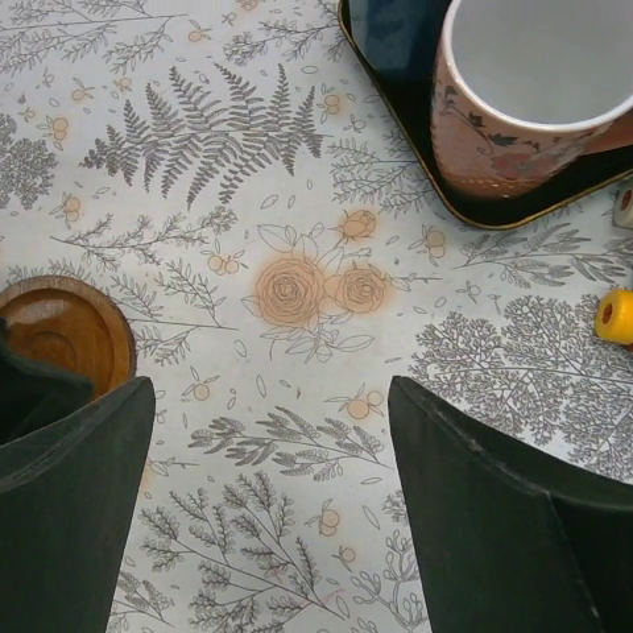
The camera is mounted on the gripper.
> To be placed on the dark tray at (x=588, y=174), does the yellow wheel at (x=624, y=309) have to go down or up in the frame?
Up.
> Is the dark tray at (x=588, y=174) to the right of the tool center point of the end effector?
Yes.
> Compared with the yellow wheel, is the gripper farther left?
Yes.
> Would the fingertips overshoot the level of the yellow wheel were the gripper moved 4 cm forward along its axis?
No.
